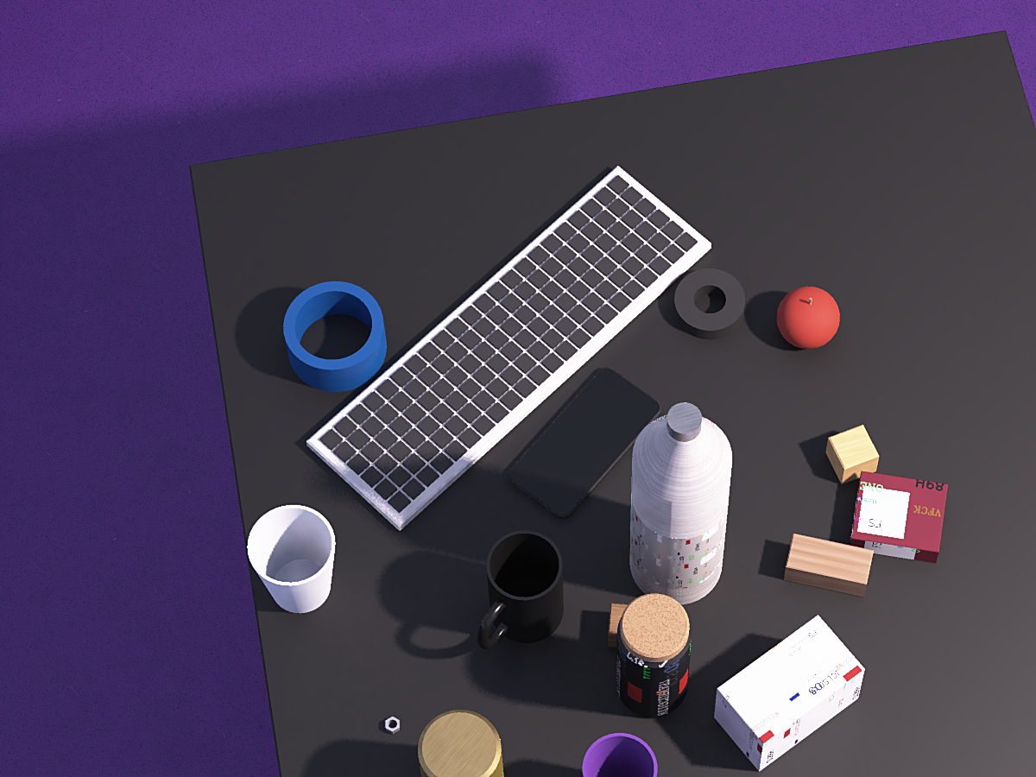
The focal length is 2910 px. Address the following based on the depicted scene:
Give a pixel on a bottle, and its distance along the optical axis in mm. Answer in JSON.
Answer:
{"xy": [679, 504], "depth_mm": 2546}

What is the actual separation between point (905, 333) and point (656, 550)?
396mm

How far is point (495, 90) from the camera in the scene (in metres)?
4.045

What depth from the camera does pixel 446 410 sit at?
2829mm

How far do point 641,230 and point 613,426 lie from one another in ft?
0.709

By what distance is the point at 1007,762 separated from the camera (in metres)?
2.672

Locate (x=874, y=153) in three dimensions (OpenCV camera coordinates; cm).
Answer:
(36.3, -24.0, 296.8)

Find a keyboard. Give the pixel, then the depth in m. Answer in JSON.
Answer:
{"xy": [508, 347], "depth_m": 2.859}

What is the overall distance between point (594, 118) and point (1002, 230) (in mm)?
431

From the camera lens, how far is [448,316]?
288.0 centimetres

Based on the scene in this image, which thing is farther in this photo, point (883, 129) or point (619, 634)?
point (883, 129)

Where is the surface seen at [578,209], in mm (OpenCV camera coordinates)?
(61, -180, 2931)

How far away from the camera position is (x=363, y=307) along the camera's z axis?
286.1 cm

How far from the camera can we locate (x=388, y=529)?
2.792 m

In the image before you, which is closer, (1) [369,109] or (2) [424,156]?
(2) [424,156]

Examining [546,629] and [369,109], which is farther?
[369,109]

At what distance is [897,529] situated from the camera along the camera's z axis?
274.9cm

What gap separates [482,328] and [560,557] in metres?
0.307

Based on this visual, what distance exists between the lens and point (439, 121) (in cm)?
402.4
